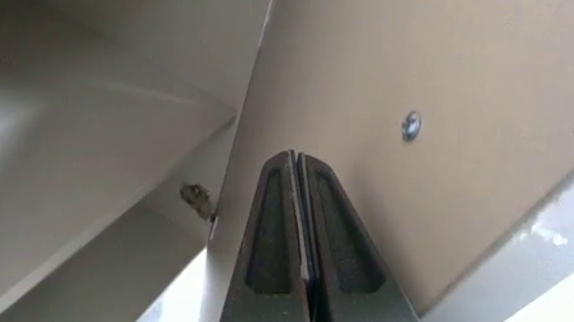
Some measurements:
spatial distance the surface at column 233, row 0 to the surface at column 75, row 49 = 20.5 cm.
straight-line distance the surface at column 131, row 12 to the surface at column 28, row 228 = 27.6 cm.
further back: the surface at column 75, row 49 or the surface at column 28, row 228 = The surface at column 75, row 49.
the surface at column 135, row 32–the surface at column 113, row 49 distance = 4.0 cm.
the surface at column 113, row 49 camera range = 50.4 cm.
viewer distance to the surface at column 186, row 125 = 45.4 cm.
